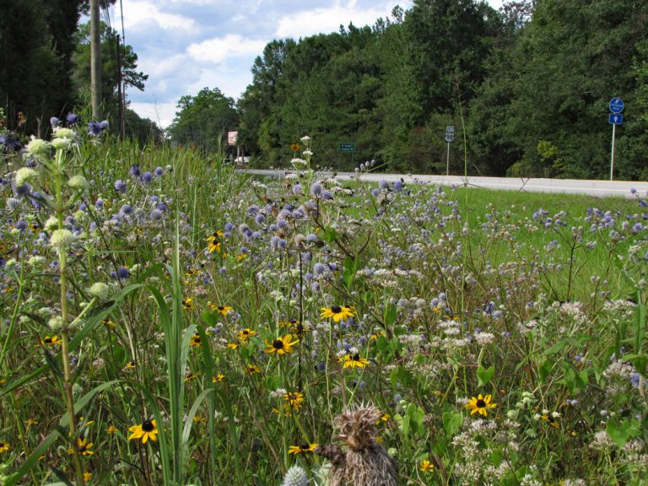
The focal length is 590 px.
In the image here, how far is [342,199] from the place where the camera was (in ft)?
11.7

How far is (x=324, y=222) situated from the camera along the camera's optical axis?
264cm

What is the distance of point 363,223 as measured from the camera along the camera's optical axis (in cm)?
309

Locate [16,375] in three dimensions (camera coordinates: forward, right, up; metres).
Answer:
(2.23, -1.17, -0.50)

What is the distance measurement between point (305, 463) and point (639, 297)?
1370mm

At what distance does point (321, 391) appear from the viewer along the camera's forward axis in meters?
2.27

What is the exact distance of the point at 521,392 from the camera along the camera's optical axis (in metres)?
2.11

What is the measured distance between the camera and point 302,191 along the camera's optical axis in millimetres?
2955

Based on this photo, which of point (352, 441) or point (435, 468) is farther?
point (435, 468)

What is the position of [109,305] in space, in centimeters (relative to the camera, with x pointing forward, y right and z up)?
(112, -41, -12)

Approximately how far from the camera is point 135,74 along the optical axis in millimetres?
69000

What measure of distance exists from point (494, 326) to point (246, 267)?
1625mm

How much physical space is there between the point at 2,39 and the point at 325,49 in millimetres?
43660

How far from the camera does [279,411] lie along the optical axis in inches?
71.4

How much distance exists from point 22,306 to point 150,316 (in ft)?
3.02

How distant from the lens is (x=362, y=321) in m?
2.50

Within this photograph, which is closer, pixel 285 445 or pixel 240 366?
pixel 285 445

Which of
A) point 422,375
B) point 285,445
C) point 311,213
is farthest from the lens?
point 311,213

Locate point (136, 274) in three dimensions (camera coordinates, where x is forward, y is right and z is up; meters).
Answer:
(2.50, -0.80, -0.13)

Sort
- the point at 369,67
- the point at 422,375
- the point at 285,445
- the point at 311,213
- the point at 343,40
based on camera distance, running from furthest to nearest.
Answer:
1. the point at 343,40
2. the point at 369,67
3. the point at 311,213
4. the point at 422,375
5. the point at 285,445

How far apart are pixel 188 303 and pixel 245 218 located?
2841 millimetres

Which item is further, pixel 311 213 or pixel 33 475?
pixel 311 213

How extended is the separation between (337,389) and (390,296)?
0.49 m
